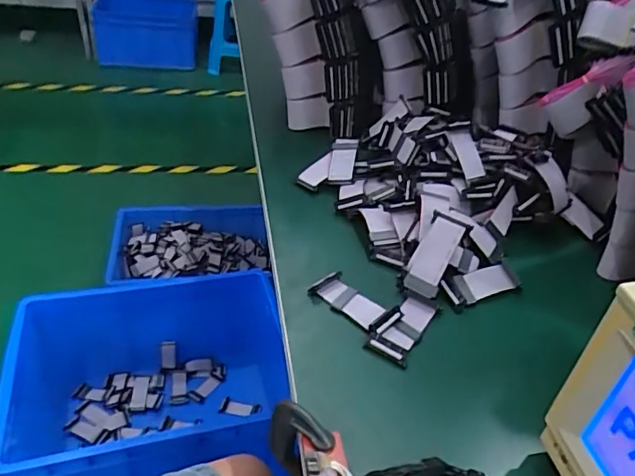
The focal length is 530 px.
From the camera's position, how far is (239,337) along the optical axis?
1389mm

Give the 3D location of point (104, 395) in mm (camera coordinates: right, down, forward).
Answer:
(-528, 391, 1321)

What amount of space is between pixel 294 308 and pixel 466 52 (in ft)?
1.590

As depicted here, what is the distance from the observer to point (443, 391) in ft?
1.603

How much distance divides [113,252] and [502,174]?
1.306m

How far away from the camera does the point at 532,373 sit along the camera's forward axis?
1.664 ft

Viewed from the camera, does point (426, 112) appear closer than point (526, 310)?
No

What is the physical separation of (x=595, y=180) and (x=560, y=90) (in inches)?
5.85

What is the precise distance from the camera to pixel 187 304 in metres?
1.344

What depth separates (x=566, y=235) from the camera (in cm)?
69.4

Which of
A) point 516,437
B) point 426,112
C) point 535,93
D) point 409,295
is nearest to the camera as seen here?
point 516,437

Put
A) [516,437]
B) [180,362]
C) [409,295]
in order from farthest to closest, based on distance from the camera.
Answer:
[180,362] > [409,295] > [516,437]

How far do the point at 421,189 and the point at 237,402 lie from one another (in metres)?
0.927

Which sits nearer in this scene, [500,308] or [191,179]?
[500,308]

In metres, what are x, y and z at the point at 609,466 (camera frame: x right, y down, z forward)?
(0.197, 0.154, 0.360)

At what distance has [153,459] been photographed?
0.967m

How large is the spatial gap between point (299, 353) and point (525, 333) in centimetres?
23.4

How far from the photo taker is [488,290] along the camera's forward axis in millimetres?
590

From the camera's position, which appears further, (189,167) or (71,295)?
(189,167)

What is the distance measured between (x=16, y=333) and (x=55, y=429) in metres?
0.285

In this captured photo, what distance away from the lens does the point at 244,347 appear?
1400 millimetres

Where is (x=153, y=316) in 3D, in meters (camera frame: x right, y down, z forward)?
(-0.413, 0.197, 1.340)

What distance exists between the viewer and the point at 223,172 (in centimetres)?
243.6
